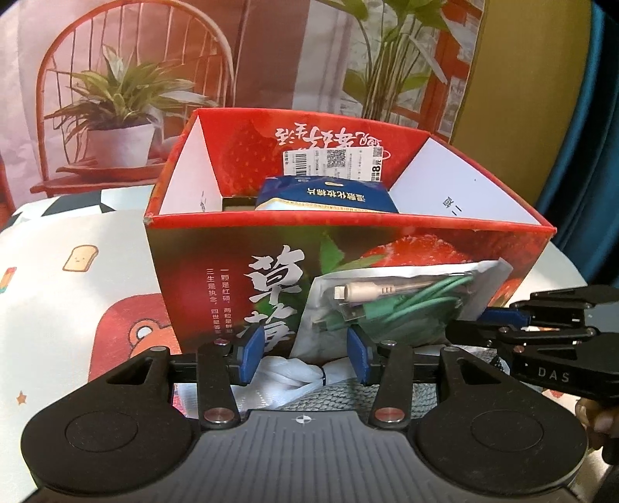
The depth of the surface at (x=416, y=41) is 410 mm.
The z-distance from the camera to the surface at (x=314, y=361) is 182 mm.
In this image, the depth of the surface at (x=519, y=278) is roughly 207 mm.
The vector from the surface at (x=314, y=361) to the surface at (x=104, y=181) has a length of 526 mm.
Relative to the camera, the surface at (x=104, y=181) sits at a depth of 449 mm.
Seen from the camera, the surface at (x=489, y=108) lies at a depth of 495 mm.
